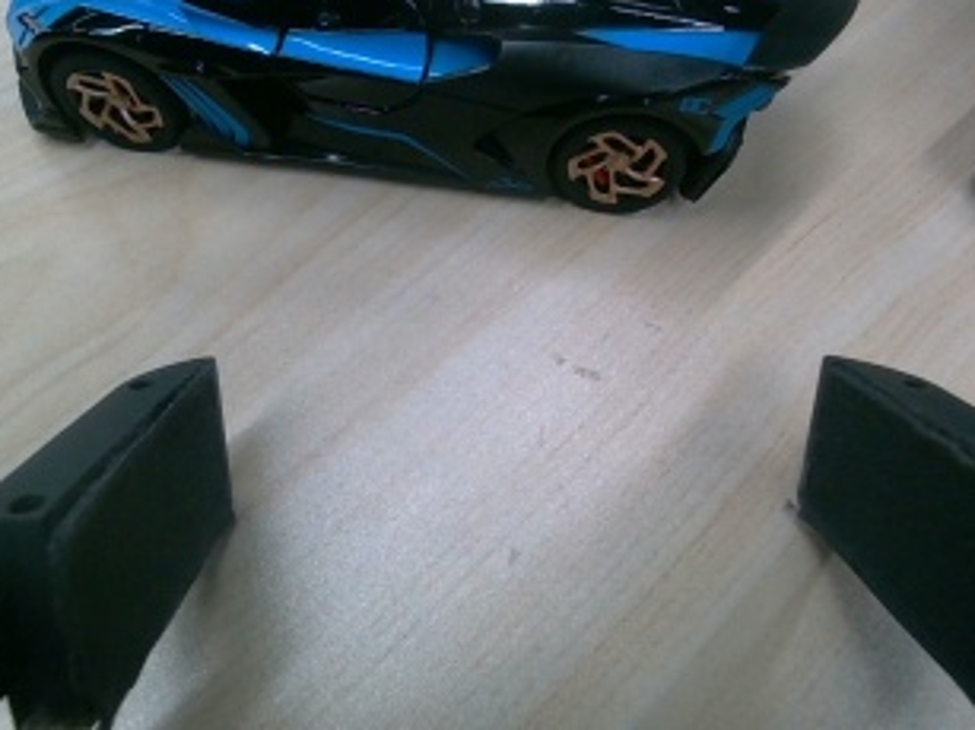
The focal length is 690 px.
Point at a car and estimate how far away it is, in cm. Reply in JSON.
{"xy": [411, 65], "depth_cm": 10.9}
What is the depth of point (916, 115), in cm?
13.6
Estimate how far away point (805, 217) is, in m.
0.124
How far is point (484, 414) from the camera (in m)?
0.105
